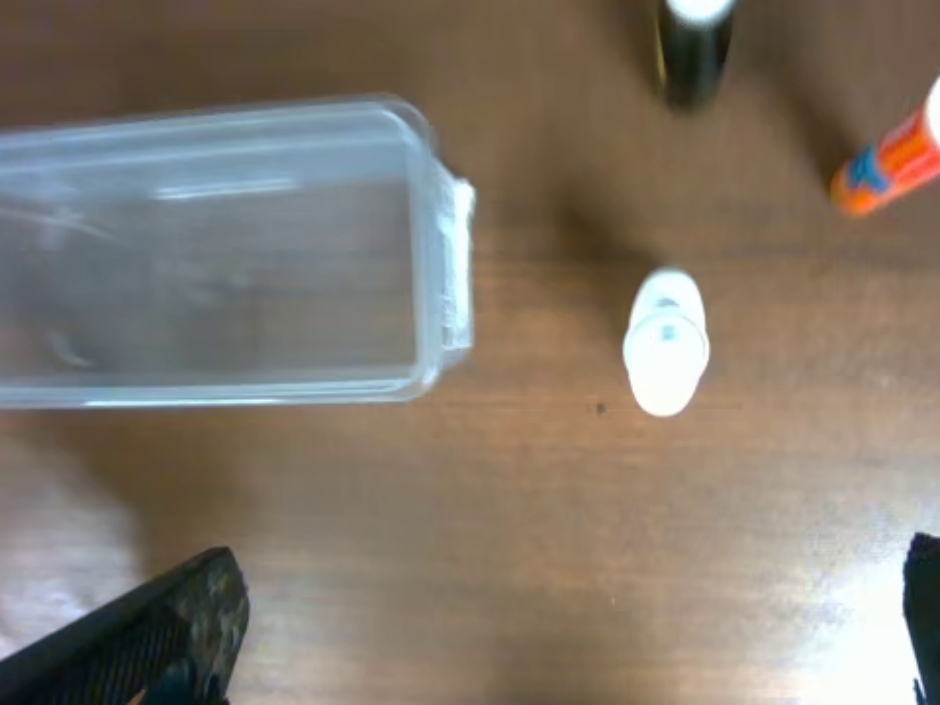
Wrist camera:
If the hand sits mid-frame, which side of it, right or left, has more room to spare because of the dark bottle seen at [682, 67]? left
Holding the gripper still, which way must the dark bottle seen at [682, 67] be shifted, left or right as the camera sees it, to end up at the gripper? left
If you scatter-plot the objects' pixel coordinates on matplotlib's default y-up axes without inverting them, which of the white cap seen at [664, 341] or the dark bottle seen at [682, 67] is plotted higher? the white cap
